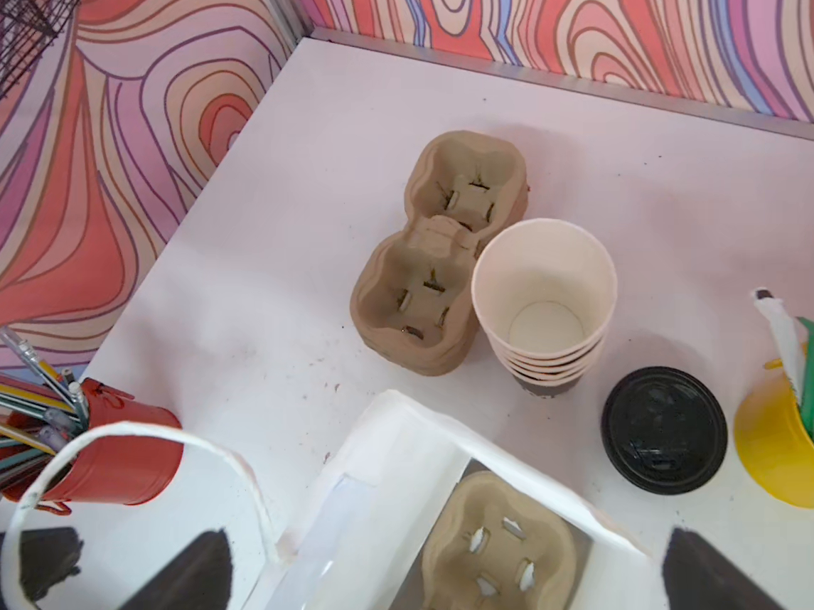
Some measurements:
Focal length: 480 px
Whether the cup near <542, 286> is to the gripper's right.

Yes

How far must I push the gripper forward so the fingertips line up with the cup near <542, 286>? A rough figure will do.

11 inches

